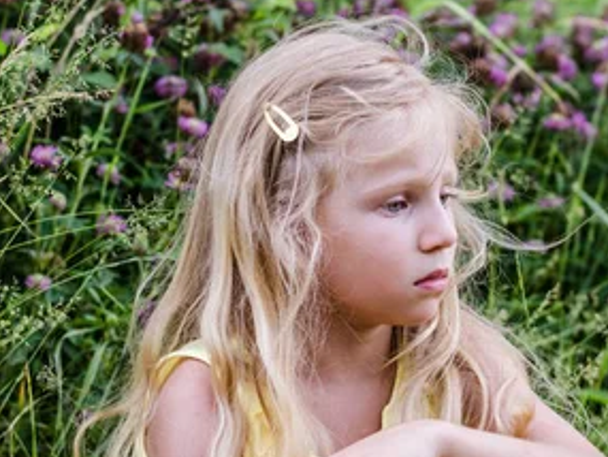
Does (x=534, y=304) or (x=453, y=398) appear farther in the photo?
(x=534, y=304)

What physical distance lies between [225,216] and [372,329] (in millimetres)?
271

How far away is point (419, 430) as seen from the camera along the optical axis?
1.88 meters

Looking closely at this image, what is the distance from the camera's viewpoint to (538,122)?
3210 millimetres

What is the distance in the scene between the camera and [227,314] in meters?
2.03

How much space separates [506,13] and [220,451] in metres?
1.78

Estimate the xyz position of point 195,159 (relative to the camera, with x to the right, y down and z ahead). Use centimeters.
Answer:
(-18, -12, 254)

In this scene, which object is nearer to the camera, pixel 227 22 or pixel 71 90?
pixel 71 90

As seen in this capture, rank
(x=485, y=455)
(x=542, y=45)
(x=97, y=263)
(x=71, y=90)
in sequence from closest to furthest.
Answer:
(x=485, y=455)
(x=71, y=90)
(x=97, y=263)
(x=542, y=45)

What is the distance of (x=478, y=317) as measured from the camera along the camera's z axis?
7.74ft

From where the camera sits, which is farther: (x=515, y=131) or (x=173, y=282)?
(x=515, y=131)

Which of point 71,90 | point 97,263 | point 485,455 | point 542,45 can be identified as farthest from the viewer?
point 542,45

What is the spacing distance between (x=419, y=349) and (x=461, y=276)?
15 centimetres

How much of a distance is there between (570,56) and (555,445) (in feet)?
5.08

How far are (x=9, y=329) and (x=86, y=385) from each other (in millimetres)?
156

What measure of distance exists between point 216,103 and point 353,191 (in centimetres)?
91

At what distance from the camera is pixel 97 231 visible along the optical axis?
2639 millimetres

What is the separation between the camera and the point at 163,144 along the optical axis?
276 cm

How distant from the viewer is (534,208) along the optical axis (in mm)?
2902

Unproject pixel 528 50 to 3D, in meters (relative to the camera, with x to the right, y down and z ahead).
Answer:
(0.49, -0.39, 3.24)

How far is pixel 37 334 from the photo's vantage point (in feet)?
8.41

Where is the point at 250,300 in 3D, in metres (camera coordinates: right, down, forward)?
(-0.07, 0.10, 2.05)

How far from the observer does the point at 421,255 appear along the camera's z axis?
76.4 inches
